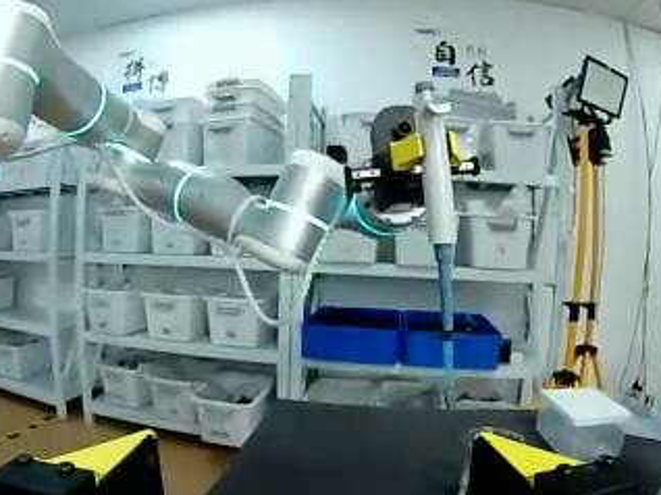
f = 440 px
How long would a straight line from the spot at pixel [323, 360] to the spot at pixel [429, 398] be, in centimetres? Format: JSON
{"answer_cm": 61.7}
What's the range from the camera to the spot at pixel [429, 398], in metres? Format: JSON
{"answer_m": 2.037}
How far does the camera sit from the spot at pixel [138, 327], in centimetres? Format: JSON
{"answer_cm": 212.1}
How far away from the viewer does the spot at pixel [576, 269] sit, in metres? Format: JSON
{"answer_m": 1.586}
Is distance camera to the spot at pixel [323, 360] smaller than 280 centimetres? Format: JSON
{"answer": true}
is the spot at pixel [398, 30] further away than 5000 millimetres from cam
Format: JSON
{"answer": false}
